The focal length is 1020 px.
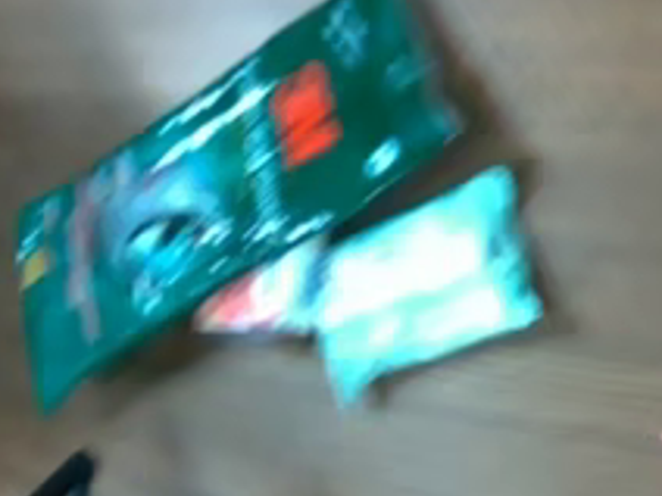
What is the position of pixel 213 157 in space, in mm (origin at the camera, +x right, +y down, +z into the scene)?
(-62, -48, 561)

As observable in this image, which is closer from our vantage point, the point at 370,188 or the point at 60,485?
the point at 60,485

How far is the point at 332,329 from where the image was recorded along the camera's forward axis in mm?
511

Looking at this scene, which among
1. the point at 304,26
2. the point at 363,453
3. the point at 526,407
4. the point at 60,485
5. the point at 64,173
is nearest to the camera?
the point at 60,485

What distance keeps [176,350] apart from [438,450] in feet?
0.564

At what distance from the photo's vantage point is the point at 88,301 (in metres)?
0.573

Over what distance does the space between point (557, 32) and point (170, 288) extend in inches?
9.37

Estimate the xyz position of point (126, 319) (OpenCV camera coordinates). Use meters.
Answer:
(-0.107, 0.039, 0.550)

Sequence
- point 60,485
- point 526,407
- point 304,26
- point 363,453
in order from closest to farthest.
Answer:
point 60,485 < point 526,407 < point 363,453 < point 304,26

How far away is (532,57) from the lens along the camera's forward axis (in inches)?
20.05

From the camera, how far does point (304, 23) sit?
1.853 feet

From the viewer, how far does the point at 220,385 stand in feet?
1.878

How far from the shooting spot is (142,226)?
568 millimetres

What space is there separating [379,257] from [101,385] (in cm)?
20.7

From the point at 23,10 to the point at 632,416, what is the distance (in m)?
0.470

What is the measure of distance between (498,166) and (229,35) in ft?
0.622

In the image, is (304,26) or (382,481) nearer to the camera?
(382,481)

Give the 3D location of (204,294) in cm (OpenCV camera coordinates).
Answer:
(-6.3, 2.5, 53.1)

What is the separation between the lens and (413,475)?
1.668 feet

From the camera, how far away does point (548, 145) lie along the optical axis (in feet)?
1.636

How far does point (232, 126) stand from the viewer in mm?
565

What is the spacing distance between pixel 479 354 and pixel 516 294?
47mm
